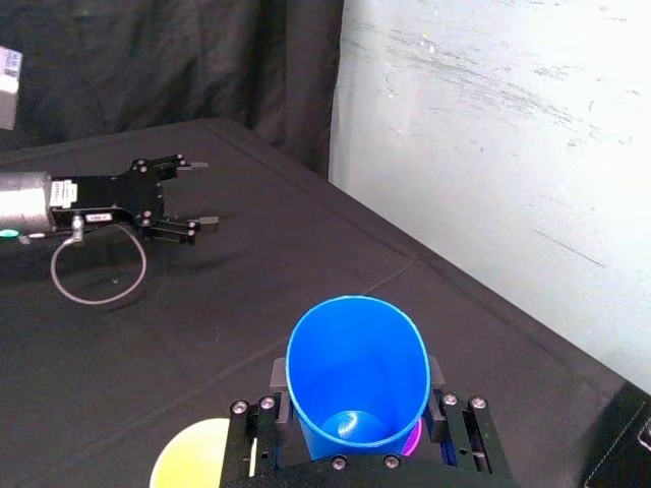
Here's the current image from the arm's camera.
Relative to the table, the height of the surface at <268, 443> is 19.7 cm.
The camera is 32.5 cm above the table.
